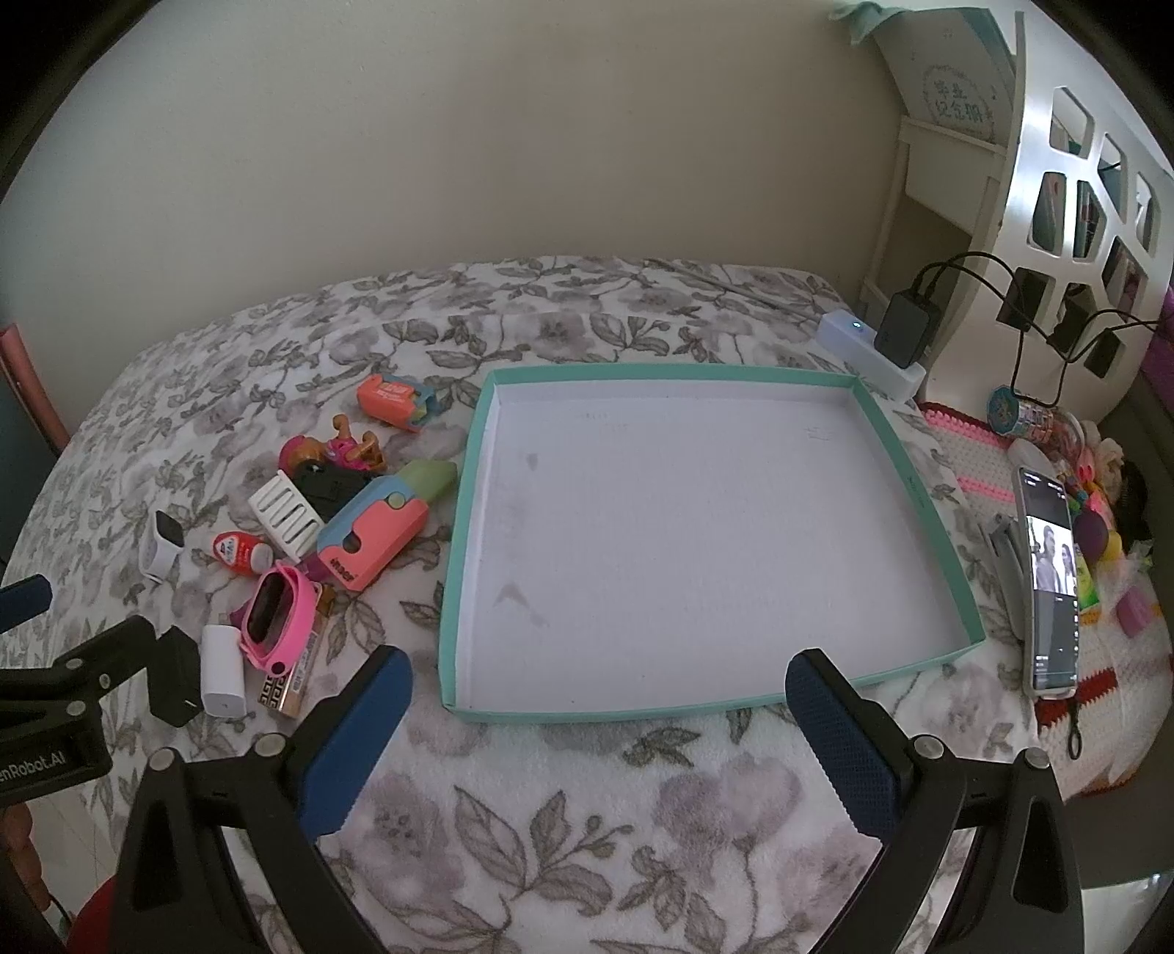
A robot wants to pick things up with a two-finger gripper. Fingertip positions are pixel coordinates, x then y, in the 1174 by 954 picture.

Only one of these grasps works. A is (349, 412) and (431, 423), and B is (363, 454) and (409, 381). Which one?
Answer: A

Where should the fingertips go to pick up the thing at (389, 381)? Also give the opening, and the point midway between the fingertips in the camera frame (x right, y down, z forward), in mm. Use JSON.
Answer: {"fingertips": [[379, 440], [411, 377]], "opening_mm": 75, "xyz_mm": [-156, -88, 323]}

